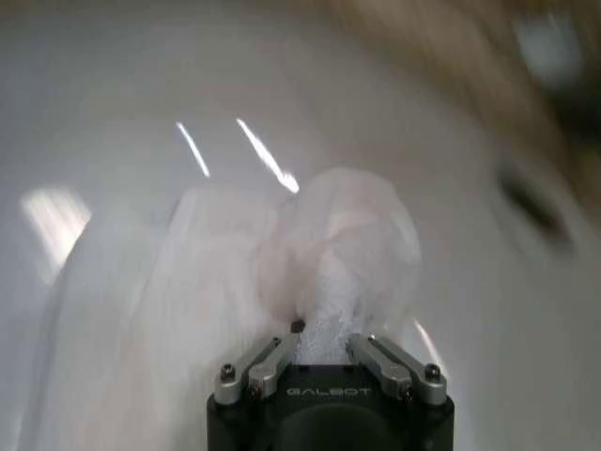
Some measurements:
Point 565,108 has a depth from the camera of 11 inches.
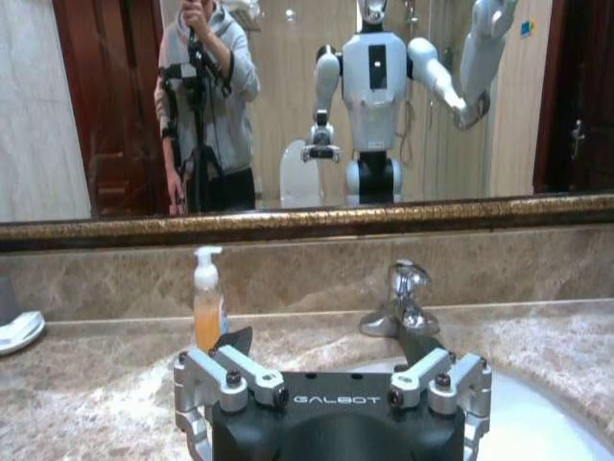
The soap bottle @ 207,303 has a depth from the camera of 19 inches.
